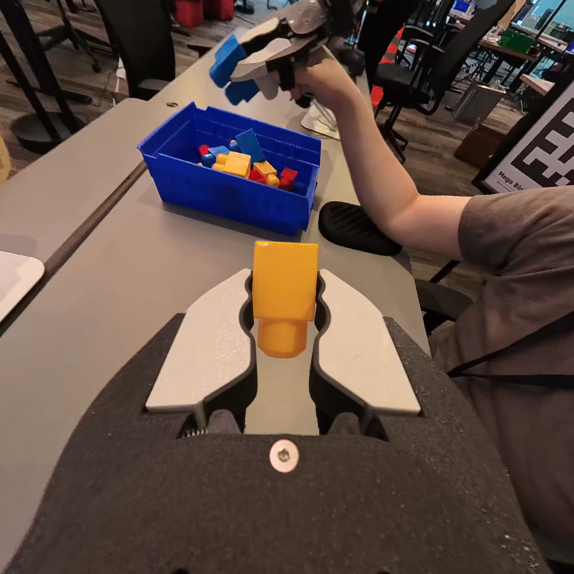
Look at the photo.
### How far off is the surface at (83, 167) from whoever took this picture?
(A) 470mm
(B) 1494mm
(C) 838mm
A

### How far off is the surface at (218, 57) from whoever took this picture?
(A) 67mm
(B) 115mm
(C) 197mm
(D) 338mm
D

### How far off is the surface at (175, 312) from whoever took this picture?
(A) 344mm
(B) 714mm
A

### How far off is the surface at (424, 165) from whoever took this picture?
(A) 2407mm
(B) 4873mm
A

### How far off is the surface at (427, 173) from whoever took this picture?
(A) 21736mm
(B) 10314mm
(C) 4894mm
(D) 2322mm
D

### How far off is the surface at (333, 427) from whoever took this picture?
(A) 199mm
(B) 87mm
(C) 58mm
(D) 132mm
C

